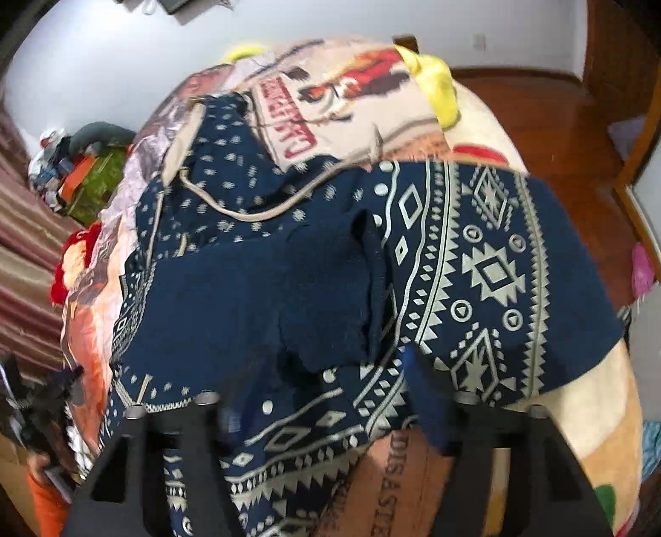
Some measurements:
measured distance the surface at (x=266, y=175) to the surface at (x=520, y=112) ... 1.378 metres
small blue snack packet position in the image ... small blue snack packet not visible
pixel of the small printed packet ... not visible
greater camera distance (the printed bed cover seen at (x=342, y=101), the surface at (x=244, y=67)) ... the surface at (x=244, y=67)
